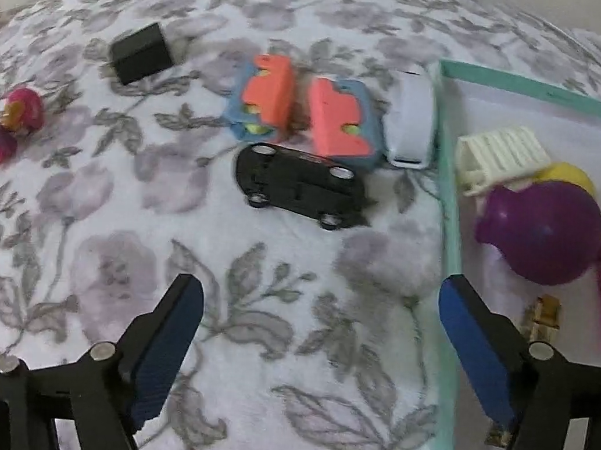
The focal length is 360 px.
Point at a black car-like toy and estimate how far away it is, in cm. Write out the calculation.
Location: (308, 185)
Edge pixels: (235, 166), (364, 205)
Size in pixels = √((364 - 235)² + (205 - 166)²) = 135 px
Actual size ≈ 7.4 cm
Depth = focal length · actual size / size in pixels = 360 · 7.4 / 135 = 19.7 cm
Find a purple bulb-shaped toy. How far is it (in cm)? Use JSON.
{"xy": [547, 230], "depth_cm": 14.5}
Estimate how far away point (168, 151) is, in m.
0.226
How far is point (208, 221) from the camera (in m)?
0.198
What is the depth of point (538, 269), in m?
0.153
